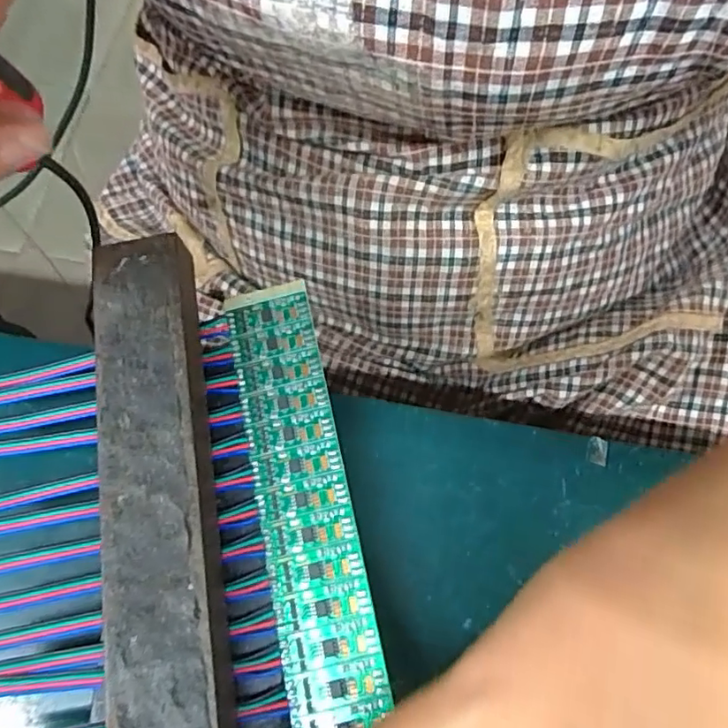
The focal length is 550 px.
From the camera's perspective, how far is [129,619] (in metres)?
0.164

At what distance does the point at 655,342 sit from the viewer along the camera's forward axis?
0.285 m

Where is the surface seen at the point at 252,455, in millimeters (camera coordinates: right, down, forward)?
(-40, 33, 200)

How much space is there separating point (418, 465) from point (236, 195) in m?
0.168

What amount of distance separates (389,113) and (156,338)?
11.8 centimetres

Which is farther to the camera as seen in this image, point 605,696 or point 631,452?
point 631,452

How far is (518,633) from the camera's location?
0.105 meters

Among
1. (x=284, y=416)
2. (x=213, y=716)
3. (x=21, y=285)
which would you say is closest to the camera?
(x=213, y=716)

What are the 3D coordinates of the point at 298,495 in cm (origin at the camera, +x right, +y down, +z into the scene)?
(-2.3, 4.6, 19.3)

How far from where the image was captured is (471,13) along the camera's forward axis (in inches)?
6.10

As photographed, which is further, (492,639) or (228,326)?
(228,326)

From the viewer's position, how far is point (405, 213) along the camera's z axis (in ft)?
0.861

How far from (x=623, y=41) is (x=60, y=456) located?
0.776 feet

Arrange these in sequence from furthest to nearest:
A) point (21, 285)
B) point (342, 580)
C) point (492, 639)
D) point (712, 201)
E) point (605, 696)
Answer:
point (21, 285)
point (712, 201)
point (342, 580)
point (492, 639)
point (605, 696)

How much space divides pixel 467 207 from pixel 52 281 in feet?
3.791

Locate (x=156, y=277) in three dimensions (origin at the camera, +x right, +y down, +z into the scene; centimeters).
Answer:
(-7.4, -3.1, 20.3)

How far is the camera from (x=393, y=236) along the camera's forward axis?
268 millimetres

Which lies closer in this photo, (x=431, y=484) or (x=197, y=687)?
(x=197, y=687)

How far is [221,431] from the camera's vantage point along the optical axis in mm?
203

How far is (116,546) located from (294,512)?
0.183ft

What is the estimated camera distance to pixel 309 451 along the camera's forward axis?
7.80 inches

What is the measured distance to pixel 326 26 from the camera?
169 millimetres

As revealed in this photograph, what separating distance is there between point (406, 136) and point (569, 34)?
0.106 meters
